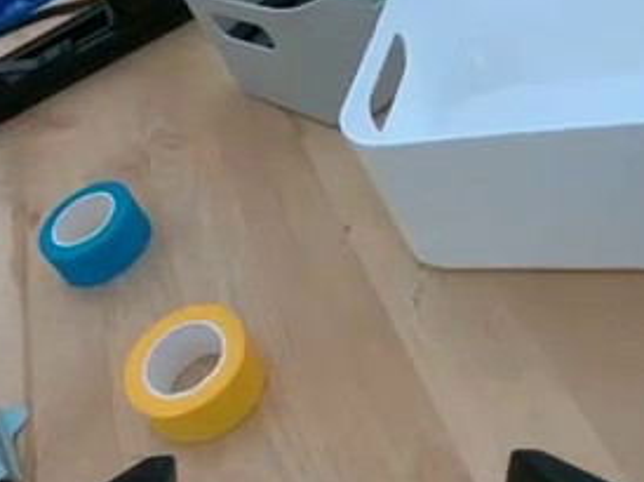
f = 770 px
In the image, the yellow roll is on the left.
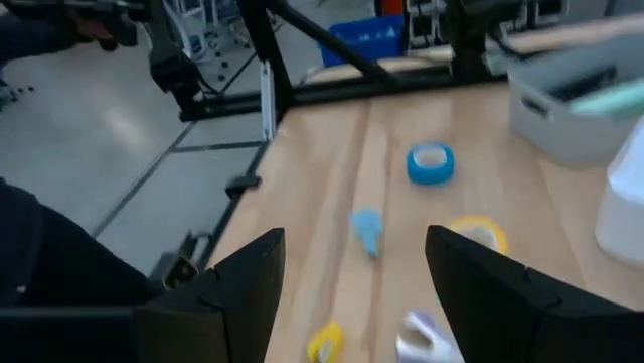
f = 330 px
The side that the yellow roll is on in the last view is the right.
